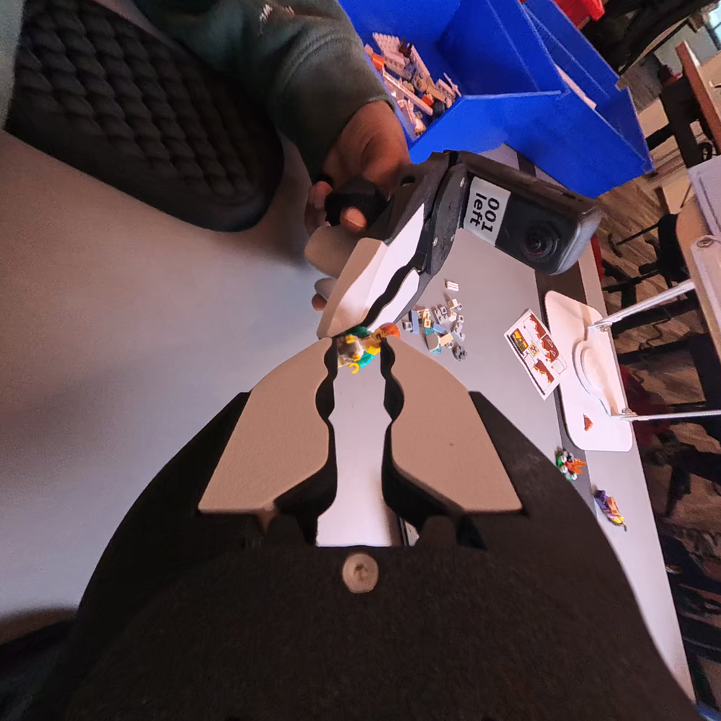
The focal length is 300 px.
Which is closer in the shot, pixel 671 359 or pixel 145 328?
pixel 145 328

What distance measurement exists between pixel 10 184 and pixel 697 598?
7.832 ft

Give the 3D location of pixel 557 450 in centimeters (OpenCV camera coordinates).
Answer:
(23.9, 10.8, 36.6)

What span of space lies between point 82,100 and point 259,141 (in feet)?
0.359

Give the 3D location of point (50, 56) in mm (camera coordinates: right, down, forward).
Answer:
(-192, -188, 187)

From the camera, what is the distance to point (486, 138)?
407mm

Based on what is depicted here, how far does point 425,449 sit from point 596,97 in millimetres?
882

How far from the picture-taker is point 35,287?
0.565 ft

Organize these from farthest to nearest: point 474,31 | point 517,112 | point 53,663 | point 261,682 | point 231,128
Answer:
point 474,31, point 517,112, point 231,128, point 53,663, point 261,682

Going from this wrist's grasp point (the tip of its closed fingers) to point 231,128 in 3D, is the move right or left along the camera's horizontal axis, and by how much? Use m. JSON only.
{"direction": "left", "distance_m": 0.101}

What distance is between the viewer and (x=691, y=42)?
4.305m

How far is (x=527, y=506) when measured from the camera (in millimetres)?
63

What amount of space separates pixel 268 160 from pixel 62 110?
0.409 ft

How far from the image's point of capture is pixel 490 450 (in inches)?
2.96

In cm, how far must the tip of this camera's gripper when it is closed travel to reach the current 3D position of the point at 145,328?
14.6

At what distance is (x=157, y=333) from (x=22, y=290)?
67 mm

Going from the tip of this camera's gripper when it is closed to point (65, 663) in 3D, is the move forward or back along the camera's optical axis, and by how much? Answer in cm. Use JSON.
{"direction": "back", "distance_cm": 10.1}

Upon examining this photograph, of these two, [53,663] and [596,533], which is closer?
[596,533]

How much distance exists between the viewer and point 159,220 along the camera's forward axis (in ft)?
0.700

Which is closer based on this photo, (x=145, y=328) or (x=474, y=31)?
(x=145, y=328)

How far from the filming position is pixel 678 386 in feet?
8.370

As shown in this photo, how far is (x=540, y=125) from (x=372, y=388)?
51.4cm

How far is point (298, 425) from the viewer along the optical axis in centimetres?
8.3

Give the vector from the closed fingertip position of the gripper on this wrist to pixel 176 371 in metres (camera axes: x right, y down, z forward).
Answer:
(-0.118, 0.015, 0.051)

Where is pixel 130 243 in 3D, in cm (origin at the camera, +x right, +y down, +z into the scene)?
(-15.3, -7.8, 20.1)

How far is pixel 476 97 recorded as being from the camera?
271mm

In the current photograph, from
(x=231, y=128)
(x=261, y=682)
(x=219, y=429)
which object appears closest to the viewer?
(x=261, y=682)
